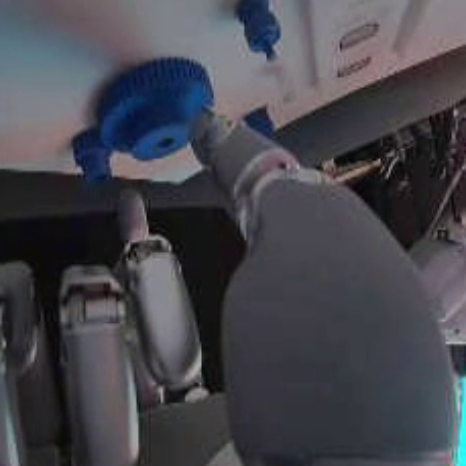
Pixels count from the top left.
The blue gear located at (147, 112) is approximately 55 millimeters in width.
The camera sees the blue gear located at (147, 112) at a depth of 119 millimeters.
